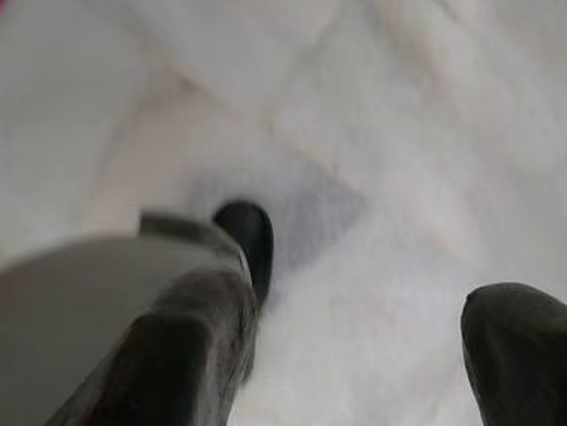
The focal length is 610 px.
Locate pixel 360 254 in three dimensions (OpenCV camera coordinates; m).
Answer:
(0.082, 0.044, 0.640)

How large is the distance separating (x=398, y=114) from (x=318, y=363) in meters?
0.279

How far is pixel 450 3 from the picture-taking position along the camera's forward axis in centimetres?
63.7

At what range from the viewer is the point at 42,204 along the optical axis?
2.104ft

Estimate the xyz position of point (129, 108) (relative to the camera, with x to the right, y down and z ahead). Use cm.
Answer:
(-15.9, -10.6, 63.9)

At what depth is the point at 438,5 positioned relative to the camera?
636mm

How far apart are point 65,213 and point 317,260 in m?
0.269

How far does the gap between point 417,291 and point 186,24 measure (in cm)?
36.8

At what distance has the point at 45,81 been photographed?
0.638 meters

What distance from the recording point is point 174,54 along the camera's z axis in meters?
0.638

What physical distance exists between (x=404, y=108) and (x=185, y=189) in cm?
24.5

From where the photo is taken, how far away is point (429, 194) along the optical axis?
63.9 cm

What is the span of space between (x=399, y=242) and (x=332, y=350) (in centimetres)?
13.7

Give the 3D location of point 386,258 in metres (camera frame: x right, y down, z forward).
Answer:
(0.110, 0.049, 0.640)

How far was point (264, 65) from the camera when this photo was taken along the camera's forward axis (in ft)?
2.092

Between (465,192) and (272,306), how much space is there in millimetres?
240

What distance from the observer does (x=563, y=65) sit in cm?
63.8

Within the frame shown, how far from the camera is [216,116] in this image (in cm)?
63.9
